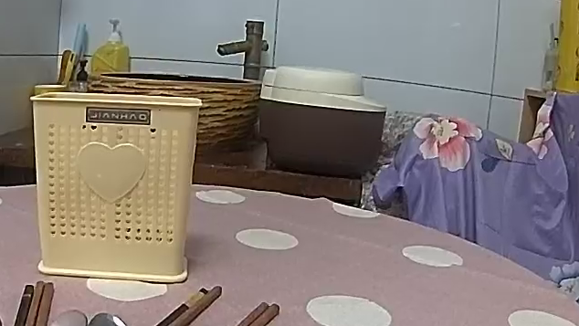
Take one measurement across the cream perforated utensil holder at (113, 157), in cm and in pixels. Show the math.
Real size ≈ 13.0 cm
Edge pixels: (36, 183), (190, 190)
Size in the image = sqrt((190 - 36)^2 + (190 - 183)^2) = 154 px
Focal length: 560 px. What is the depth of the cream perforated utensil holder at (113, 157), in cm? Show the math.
Depth = focal length * real size / size in the image = 560 * 13.0 / 154 = 47.3 cm
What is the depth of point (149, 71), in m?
1.452
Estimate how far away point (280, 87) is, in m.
0.968
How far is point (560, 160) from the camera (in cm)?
103.3
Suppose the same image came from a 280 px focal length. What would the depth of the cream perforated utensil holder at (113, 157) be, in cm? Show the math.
Depth = focal length * real size / size in the image = 280 * 13.0 / 154 = 23.6 cm
